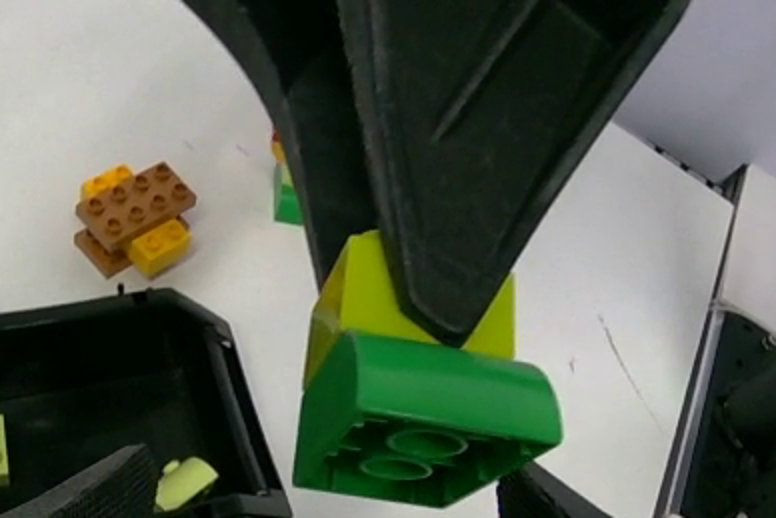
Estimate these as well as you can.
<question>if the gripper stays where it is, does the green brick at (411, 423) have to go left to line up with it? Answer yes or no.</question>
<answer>yes</answer>
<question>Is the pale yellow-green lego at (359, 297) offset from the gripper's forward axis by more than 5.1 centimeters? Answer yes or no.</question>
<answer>no</answer>
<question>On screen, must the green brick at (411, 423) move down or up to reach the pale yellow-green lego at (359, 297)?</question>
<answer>up</answer>
